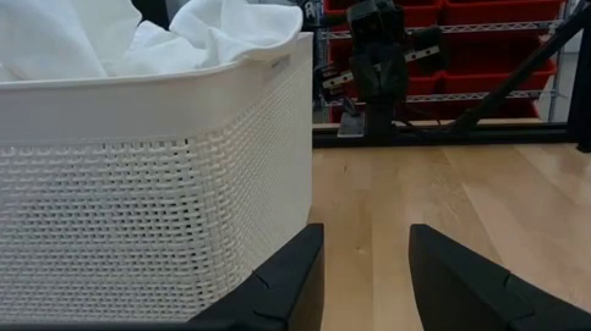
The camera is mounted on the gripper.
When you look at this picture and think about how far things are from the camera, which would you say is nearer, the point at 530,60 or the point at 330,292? the point at 330,292
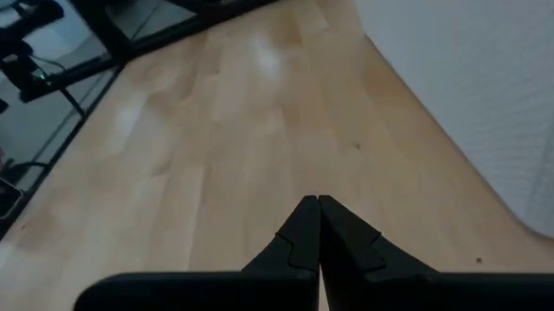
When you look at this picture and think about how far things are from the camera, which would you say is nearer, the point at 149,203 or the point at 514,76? the point at 514,76
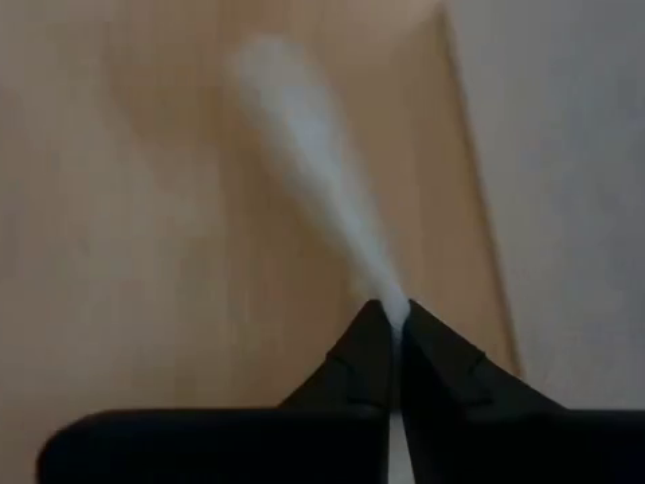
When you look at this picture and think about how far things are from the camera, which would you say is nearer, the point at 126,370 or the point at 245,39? the point at 126,370
